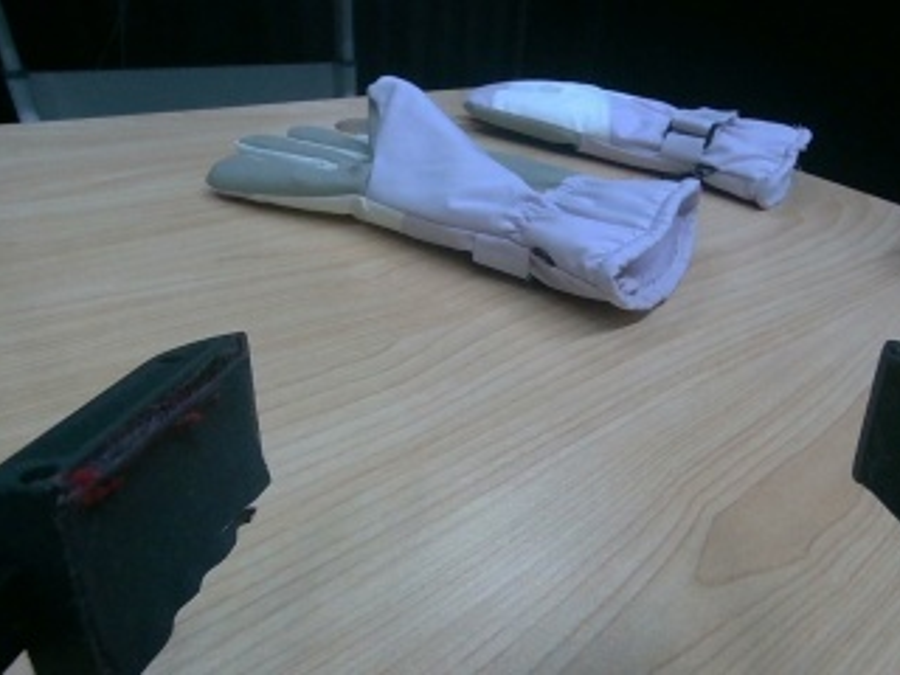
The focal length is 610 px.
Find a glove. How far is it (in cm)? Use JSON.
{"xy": [718, 147], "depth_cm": 39.2}
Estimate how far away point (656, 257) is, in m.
0.251
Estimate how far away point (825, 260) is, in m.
0.330
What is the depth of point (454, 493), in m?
0.171
